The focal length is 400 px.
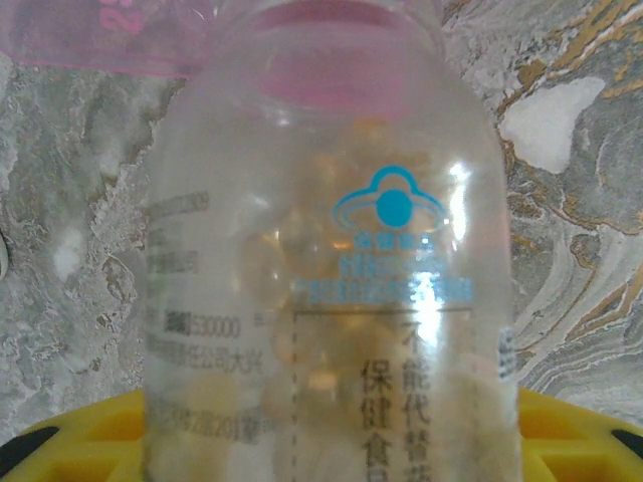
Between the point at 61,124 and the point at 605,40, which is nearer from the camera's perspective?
the point at 605,40

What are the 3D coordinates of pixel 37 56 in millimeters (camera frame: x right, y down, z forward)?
(-94, -60, 127)

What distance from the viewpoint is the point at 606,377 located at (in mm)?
112

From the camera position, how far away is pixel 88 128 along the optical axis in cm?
13.2

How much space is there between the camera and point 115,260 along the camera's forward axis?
0.157 meters

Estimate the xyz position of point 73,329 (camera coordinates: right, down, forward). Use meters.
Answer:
(-0.122, 0.042, 0.188)

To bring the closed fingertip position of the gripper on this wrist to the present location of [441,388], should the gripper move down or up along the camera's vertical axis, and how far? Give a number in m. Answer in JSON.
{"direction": "up", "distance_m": 0.016}

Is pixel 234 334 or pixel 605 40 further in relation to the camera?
pixel 605 40

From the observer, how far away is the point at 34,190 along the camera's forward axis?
0.506 ft

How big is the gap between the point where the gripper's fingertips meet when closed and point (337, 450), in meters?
0.047

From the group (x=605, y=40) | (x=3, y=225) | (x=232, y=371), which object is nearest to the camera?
(x=232, y=371)

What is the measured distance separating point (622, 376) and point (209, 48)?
0.147 m

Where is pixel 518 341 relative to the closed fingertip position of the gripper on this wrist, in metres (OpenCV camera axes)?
(0.056, -0.005, 0.023)

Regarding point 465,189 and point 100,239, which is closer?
point 465,189

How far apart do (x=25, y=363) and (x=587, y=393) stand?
0.267 metres

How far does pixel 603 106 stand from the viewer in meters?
0.085

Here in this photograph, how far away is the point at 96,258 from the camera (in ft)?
0.525

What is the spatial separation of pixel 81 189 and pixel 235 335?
12.8 cm

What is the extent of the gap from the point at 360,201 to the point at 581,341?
9.4 centimetres

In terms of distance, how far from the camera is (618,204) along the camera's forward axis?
0.092 metres

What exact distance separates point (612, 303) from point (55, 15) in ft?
0.588

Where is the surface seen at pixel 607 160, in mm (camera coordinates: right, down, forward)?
(64, -19, 89)

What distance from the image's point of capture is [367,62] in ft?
0.203

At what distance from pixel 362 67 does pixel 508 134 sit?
50 millimetres

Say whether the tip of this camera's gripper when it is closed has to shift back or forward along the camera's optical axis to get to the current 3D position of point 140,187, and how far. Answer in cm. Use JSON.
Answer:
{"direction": "forward", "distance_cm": 4.4}

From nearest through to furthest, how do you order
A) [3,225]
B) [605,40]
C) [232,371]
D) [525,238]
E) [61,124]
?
1. [232,371]
2. [605,40]
3. [525,238]
4. [61,124]
5. [3,225]

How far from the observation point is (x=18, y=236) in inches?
6.71
